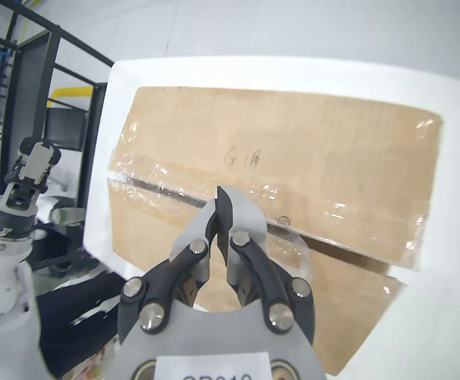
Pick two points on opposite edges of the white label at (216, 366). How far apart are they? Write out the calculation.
True span: about 3.5 cm
Edges: (155, 366), (270, 366)
Span in pixels = 270 - 155 = 115 px
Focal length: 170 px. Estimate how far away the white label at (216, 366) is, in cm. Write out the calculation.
Depth = focal length * true span / span in pixels = 170 * 3.5 / 115 = 5.2 cm
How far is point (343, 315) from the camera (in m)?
0.126
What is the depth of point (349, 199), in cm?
12.5
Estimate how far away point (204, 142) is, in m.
0.164
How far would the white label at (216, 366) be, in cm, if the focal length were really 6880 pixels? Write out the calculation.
Depth = focal length * true span / span in pixels = 6880 * 3.5 / 115 = 209.4 cm
